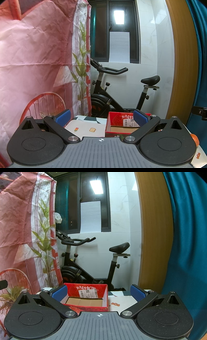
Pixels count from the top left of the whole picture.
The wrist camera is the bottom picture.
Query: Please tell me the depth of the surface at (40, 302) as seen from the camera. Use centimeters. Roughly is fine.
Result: 7 cm
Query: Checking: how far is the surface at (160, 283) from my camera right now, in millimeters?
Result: 798 mm
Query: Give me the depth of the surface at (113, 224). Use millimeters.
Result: 1290 mm
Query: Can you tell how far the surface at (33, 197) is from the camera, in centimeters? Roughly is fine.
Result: 54 cm
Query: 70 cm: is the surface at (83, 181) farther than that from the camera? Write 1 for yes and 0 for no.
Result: 1
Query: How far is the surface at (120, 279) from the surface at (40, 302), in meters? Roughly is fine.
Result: 1.49 m
